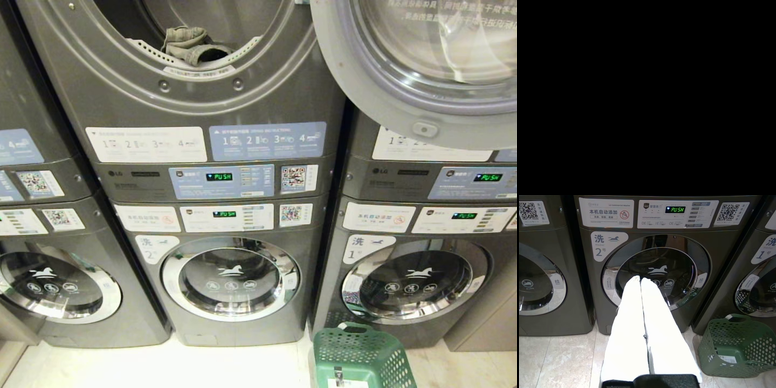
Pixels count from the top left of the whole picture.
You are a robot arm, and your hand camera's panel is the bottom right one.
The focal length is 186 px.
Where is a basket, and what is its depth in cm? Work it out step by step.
Pixel: (740, 346)
Edge pixels: (742, 315), (742, 378)
Apparent size = 378 - 315 = 63 px
True size ~ 40.2 cm
Distance from the camera = focal length * true size / apparent size = 186 * 40.2 / 63 = 118.7 cm
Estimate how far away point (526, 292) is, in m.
1.010
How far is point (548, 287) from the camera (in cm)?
98.2
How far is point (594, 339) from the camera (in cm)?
137.8
